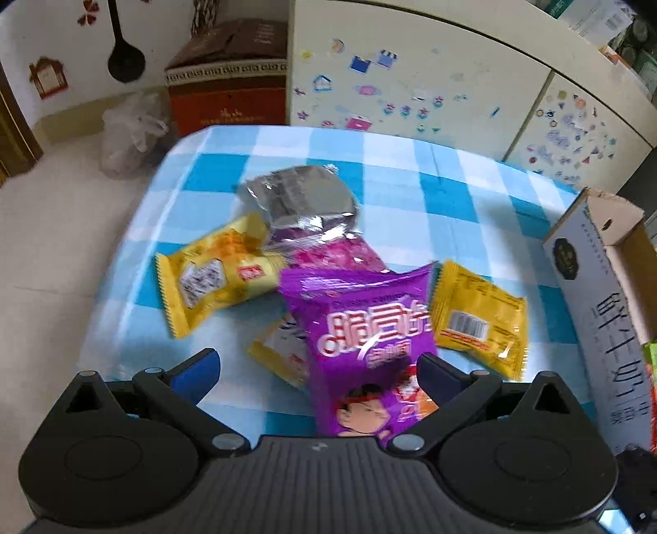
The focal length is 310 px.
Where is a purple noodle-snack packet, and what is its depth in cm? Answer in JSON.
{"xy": [366, 323], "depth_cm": 13.4}
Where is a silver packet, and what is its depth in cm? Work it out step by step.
Pixel: (306, 206)
Opposite edges: (263, 218), (350, 191)
Span in the image = √((350 − 263)² + (218 − 191)²) = 91 px
Real span ≈ 6.4 cm
Distance from the camera = focal length × real span ÷ span in the image = 310 × 6.4 ÷ 91 = 21.8 cm
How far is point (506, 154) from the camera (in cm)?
30.4
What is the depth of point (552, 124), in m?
0.247
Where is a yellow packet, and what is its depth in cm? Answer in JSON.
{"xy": [475, 318], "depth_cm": 19.0}
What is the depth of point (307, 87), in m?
0.258
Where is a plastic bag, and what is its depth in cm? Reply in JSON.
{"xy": [135, 125], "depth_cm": 50.0}
